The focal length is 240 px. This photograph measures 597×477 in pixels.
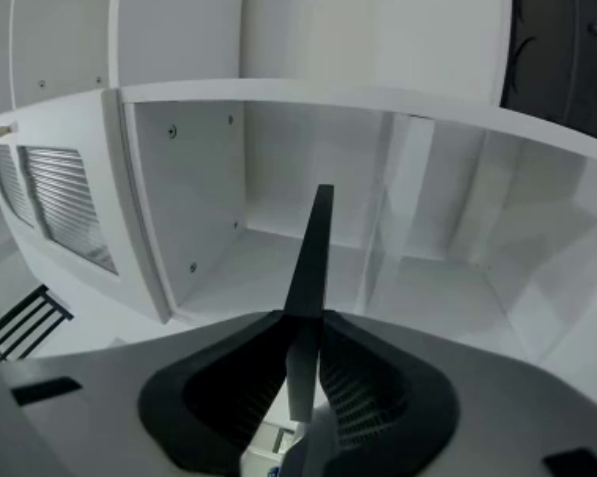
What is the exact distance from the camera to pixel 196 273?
1.072 feet

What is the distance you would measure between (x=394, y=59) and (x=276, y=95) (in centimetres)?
26.1

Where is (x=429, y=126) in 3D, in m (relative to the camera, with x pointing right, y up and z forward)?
(0.082, 0.068, 0.126)

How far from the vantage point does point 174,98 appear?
0.155 meters

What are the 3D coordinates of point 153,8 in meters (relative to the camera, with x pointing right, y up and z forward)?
(-0.143, 0.212, 0.143)

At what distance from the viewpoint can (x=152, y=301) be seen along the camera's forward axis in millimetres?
278

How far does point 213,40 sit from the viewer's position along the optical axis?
24.3 cm

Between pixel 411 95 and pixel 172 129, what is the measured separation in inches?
9.00

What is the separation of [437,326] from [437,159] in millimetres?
251

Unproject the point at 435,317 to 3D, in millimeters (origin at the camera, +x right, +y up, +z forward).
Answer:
(189, -115, 304)

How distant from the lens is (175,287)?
0.288m

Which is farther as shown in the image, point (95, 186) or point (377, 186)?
point (377, 186)

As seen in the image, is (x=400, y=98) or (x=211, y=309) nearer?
(x=400, y=98)

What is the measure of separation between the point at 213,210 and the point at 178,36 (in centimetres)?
23.2

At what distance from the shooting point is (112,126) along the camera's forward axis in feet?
0.549

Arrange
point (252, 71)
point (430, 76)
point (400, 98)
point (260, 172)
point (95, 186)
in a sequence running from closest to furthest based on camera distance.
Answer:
point (400, 98), point (95, 186), point (430, 76), point (252, 71), point (260, 172)

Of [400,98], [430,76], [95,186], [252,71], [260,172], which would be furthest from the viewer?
[260,172]

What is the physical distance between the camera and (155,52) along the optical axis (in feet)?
0.558

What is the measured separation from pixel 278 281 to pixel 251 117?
27.6cm

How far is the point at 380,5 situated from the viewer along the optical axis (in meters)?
0.231

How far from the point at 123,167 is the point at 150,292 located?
0.507ft

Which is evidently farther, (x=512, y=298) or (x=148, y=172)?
(x=512, y=298)

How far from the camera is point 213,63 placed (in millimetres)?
263
